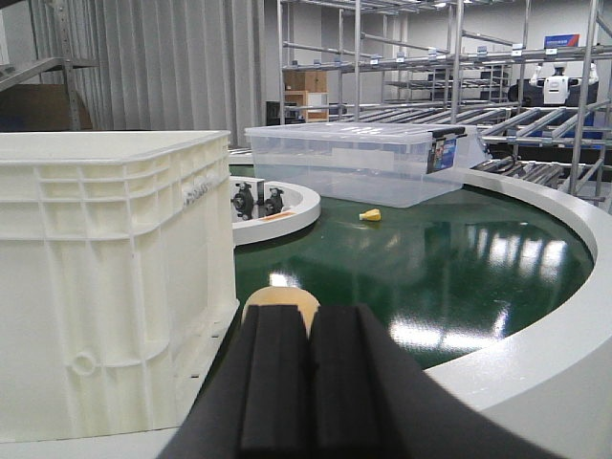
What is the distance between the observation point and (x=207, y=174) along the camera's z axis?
0.46 meters

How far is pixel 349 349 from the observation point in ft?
0.32

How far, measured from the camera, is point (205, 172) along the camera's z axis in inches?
17.96

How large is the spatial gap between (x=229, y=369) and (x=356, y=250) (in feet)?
2.32

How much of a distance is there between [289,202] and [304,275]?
0.37 meters

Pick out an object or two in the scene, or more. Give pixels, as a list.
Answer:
- clear bin (354, 163)

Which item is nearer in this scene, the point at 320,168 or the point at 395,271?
the point at 395,271

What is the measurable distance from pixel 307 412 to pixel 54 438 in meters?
0.34

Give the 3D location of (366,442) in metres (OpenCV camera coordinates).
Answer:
(0.009, 0.035, 0.074)

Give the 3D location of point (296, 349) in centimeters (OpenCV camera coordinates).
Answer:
(-0.2, 2.8, 9.8)

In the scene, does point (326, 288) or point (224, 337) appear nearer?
point (224, 337)

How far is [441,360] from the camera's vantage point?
45.5cm

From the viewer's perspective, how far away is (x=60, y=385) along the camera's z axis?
33.0 cm

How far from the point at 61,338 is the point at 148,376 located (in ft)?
0.21

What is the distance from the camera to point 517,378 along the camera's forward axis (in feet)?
1.16

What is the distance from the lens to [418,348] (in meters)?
0.48

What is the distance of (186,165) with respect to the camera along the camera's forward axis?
0.40m

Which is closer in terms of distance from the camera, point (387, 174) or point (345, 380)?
point (345, 380)
